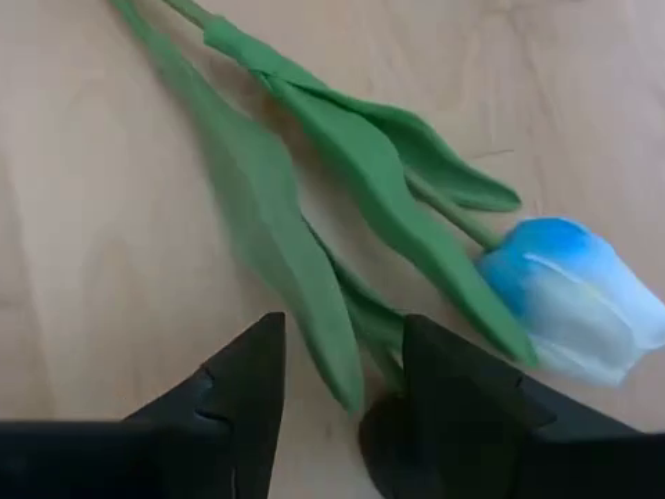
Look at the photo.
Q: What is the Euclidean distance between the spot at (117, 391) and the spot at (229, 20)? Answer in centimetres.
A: 10.7
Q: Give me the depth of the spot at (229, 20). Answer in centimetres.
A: 12.7
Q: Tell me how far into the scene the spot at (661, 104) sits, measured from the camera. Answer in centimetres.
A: 15.0
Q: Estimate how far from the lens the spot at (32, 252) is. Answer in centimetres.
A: 11.1
